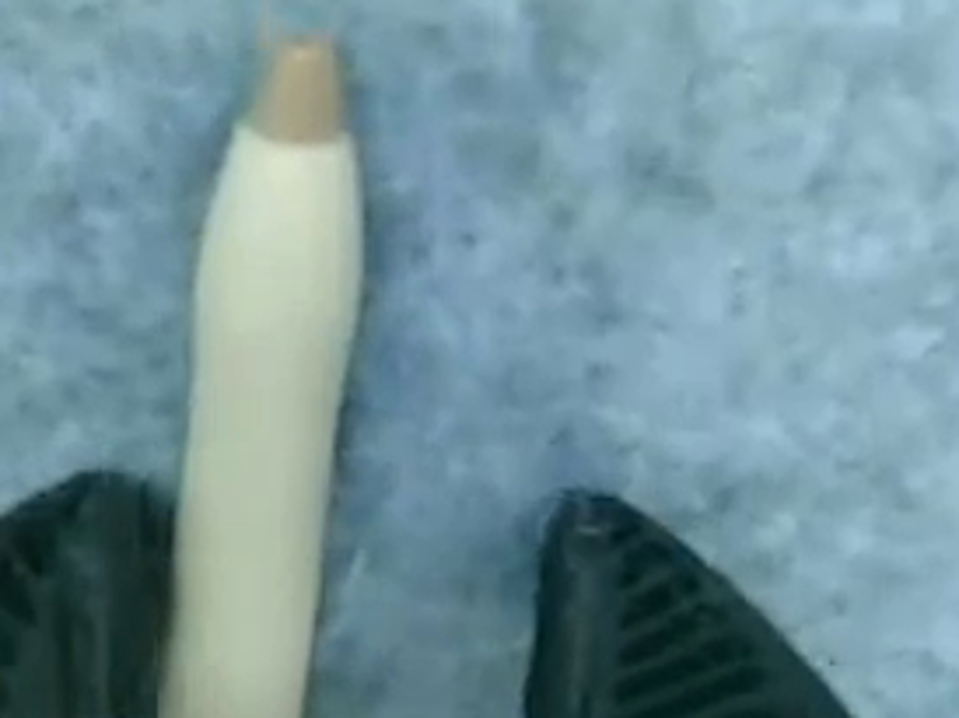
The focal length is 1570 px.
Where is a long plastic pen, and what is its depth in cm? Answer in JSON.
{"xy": [278, 250], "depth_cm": 10.1}
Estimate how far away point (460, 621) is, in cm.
12.4
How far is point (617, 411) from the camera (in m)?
0.12
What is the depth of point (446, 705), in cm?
12.8
